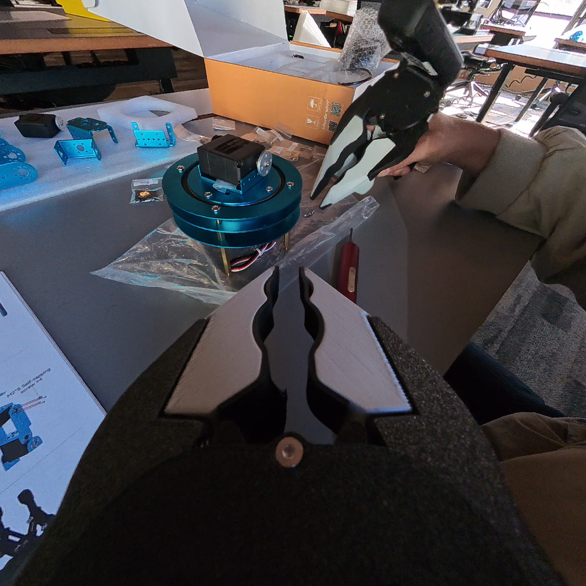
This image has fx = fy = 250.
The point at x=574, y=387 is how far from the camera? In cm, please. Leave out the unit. 100.7
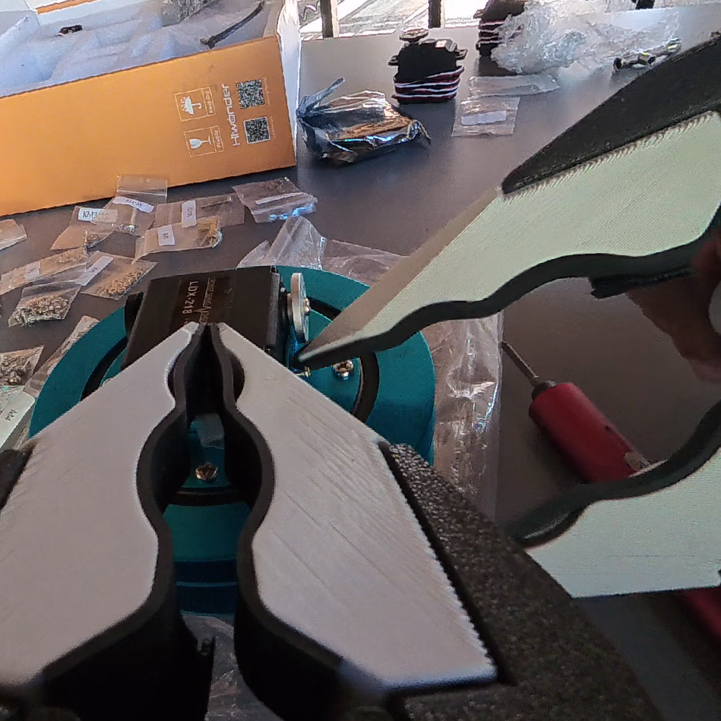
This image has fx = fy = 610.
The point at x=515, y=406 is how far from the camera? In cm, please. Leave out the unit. 26.7
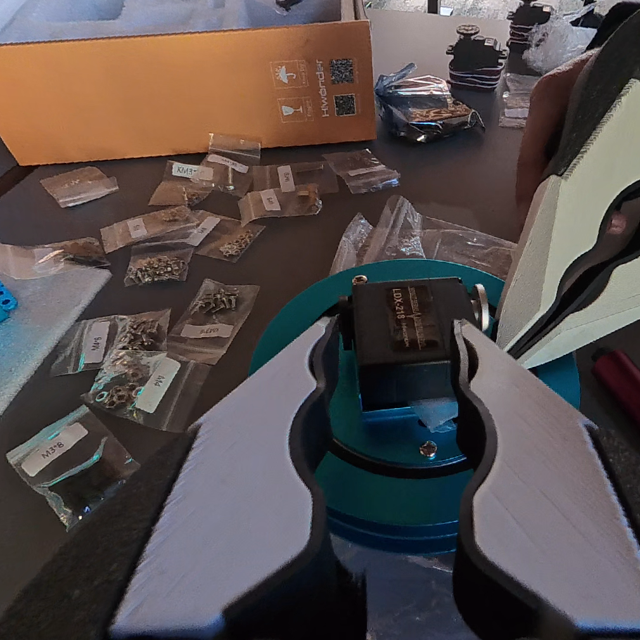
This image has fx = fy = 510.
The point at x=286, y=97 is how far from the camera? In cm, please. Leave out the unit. 41.8
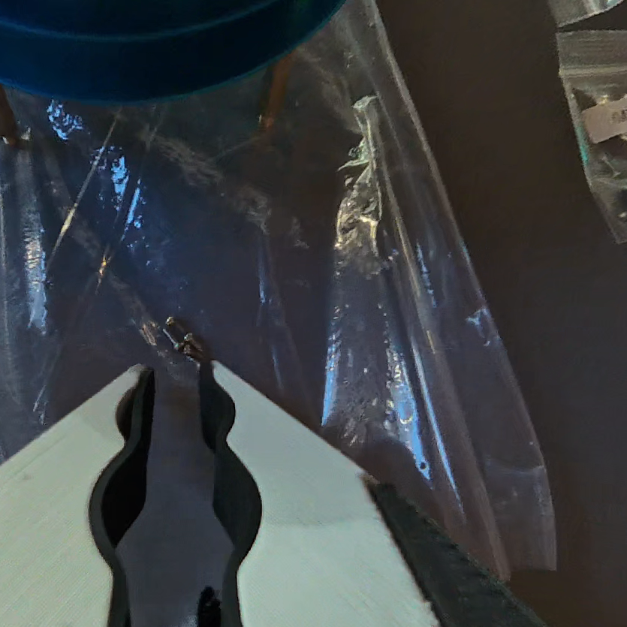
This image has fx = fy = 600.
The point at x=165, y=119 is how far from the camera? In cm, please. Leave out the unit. 17.6
